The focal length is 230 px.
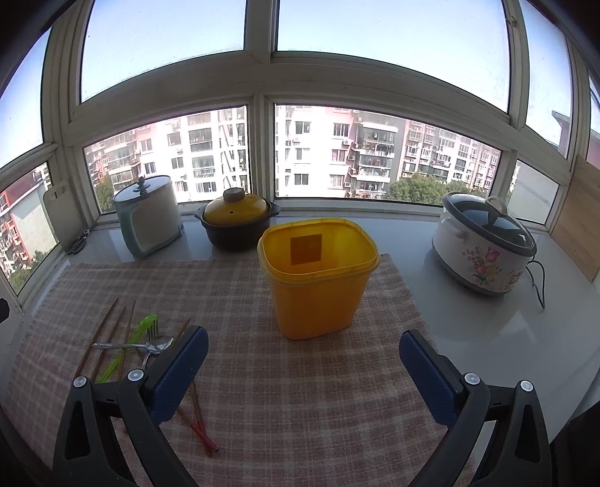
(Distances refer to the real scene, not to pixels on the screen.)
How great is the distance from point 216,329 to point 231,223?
0.218 m

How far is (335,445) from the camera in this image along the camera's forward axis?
20.9cm

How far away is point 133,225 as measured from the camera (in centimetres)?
40.6

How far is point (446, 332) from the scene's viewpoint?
336 mm

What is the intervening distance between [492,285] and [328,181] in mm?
524

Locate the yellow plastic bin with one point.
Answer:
[319, 277]

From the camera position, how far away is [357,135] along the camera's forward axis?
569 mm

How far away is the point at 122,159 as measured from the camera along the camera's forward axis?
528 mm

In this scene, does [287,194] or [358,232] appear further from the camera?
[287,194]

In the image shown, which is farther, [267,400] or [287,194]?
[287,194]

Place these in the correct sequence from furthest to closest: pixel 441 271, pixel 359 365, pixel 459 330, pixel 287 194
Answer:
1. pixel 287 194
2. pixel 441 271
3. pixel 459 330
4. pixel 359 365

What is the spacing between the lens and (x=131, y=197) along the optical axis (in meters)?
0.415

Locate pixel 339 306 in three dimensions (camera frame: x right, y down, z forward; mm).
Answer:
(49, 60, 296)

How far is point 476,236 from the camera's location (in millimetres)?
351

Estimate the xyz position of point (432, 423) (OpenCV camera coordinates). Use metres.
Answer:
(0.173, 0.218, 0.214)

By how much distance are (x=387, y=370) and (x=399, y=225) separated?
0.460 meters

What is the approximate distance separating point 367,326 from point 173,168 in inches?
26.47

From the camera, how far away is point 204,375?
27.6 centimetres
